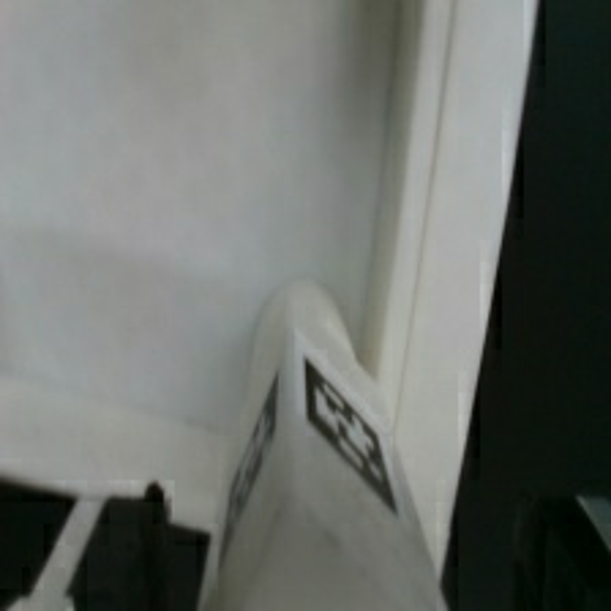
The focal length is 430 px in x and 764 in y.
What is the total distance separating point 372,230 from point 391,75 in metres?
0.03

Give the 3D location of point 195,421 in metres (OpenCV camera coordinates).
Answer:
(-0.039, 0.023, 0.147)

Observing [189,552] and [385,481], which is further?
[189,552]

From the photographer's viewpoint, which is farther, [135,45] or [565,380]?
[565,380]

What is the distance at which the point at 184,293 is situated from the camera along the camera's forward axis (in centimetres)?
14.1

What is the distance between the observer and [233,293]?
0.464ft

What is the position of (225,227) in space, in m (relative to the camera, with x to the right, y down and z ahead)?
(-0.027, -0.013, 0.138)

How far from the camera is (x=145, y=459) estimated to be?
0.14 meters

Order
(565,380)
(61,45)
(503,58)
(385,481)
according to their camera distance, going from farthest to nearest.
1. (565,380)
2. (61,45)
3. (503,58)
4. (385,481)

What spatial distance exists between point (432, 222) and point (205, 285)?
72mm

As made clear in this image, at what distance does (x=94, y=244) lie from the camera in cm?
13.7

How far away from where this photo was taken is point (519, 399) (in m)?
0.15

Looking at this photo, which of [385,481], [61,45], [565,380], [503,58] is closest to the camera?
[385,481]

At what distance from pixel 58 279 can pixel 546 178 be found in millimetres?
159

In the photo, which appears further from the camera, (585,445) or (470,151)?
(585,445)

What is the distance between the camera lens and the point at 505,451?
0.15 metres

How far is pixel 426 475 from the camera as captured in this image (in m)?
0.12

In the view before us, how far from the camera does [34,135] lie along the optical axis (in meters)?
0.13

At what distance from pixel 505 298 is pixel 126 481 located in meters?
0.13

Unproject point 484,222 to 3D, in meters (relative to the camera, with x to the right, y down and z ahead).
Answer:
(0.046, -0.012, 0.113)

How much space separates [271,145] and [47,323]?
0.261ft

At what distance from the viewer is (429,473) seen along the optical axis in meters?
0.12
